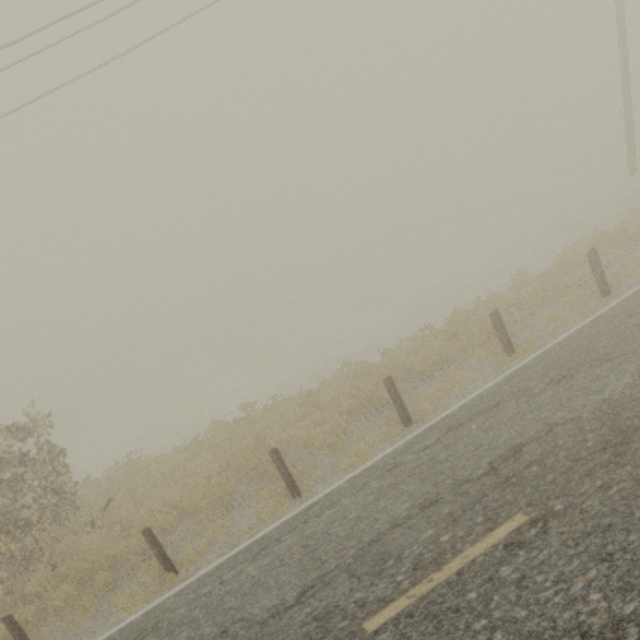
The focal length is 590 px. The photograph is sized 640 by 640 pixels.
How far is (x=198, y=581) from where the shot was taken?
8654mm

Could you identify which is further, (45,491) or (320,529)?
(45,491)

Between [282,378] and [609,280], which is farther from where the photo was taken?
[282,378]

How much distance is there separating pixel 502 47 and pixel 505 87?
4849 mm

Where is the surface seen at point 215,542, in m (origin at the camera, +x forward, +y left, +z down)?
(10.09, 1.89, 4.05)

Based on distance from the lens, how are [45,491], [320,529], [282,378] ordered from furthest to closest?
[282,378], [45,491], [320,529]

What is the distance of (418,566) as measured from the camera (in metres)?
6.66

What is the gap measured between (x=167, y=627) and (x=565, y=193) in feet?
86.7

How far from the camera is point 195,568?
371 inches

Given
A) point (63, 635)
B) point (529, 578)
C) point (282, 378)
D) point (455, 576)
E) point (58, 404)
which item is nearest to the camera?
point (529, 578)

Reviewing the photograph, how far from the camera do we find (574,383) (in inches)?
372

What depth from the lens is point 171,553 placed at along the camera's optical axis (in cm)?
1044

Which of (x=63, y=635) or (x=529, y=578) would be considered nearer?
(x=529, y=578)

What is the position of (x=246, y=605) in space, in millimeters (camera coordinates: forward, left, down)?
(7360, 969, 3809)

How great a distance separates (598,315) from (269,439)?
7.23 meters

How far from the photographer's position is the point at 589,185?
2748 centimetres
